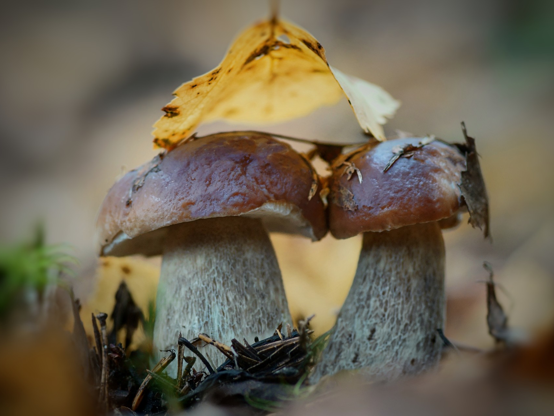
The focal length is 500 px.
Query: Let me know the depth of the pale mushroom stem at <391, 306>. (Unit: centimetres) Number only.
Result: 17.4
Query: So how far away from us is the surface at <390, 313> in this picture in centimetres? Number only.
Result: 17.3
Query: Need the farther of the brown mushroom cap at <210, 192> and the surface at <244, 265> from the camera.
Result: surface at <244, 265>
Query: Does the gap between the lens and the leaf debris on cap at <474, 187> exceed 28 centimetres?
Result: no
